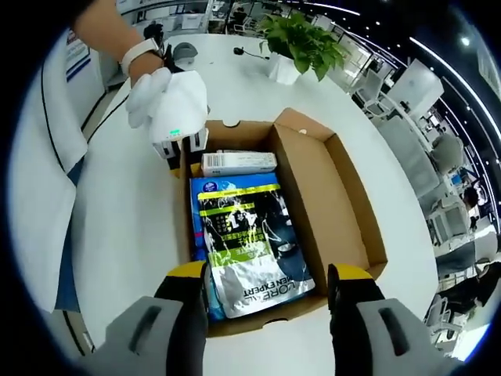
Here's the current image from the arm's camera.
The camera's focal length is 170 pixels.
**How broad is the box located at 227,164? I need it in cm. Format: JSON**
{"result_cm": 3.6}

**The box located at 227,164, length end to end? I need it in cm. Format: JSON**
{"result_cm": 11.8}

